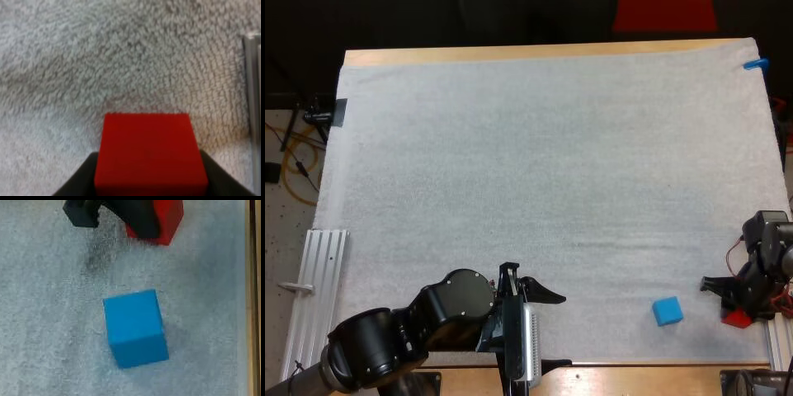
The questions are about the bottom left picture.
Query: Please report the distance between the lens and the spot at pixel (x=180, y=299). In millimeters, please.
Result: Looks like 471 mm.
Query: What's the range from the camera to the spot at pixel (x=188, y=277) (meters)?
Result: 0.483 m, roughly.
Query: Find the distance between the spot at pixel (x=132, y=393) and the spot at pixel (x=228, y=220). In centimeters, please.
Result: About 18.5 cm, straight-line.
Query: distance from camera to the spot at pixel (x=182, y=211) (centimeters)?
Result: Its depth is about 51.6 cm.
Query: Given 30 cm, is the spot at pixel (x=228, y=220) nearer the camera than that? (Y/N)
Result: N
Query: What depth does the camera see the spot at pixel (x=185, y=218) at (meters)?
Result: Its depth is about 0.521 m.
